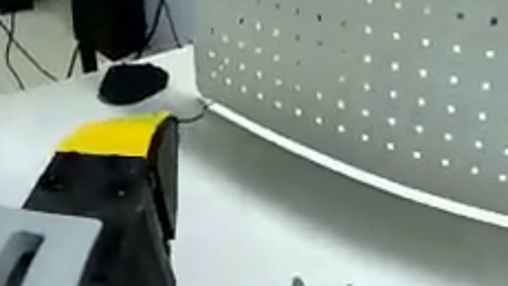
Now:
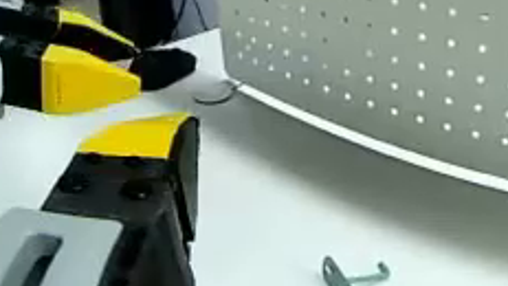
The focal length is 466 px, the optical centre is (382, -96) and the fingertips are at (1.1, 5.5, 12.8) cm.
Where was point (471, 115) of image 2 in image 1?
[441, 144]
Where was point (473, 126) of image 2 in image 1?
[443, 154]
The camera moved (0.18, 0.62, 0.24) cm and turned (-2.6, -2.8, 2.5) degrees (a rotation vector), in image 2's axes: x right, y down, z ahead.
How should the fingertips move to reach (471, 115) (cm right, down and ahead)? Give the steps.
In image 1: (441, 144)
Lens distortion: too large to triangulate
Depth ≈ 33.8 cm
Right of the camera ≈ 7.1 cm
Down from the camera ≈ 16.7 cm
Offset = (right, down, depth) − fingertips = (7.1, 16.7, 33.8) − (1.1, 5.5, 12.8) = (6.0, 11.2, 21.0) cm
Between the fingers? no
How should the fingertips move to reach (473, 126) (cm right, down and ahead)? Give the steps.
In image 1: (443, 154)
Lens distortion: too large to triangulate
Depth ≈ 33.8 cm
Right of the camera ≈ 7.3 cm
Down from the camera ≈ 17.8 cm
Offset = (right, down, depth) − fingertips = (7.3, 17.8, 33.8) − (1.1, 5.5, 12.8) = (6.2, 12.3, 21.0) cm
Between the fingers? no
